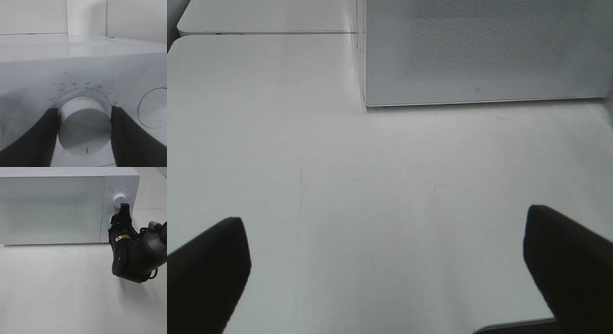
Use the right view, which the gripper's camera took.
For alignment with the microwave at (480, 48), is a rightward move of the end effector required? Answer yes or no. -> Yes
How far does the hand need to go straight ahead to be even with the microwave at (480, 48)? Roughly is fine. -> About 39 cm.
